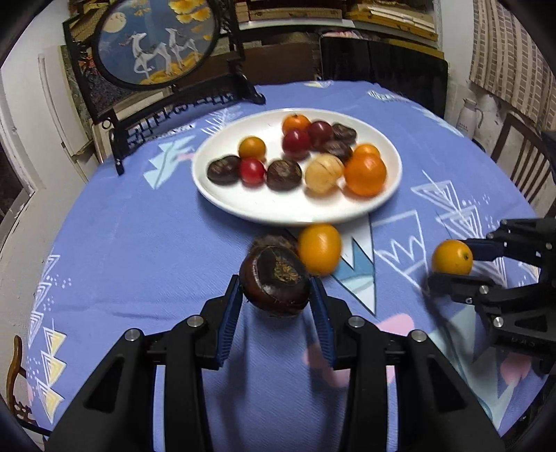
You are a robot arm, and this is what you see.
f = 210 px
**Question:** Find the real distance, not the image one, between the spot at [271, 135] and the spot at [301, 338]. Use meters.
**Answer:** roughly 0.289 metres

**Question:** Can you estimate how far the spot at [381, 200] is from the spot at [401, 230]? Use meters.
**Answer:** About 0.046 metres.

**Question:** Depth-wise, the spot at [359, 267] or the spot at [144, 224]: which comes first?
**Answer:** The spot at [359, 267] is closer.

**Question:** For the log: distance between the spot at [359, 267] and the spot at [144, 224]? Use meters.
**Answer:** Roughly 0.247 metres.

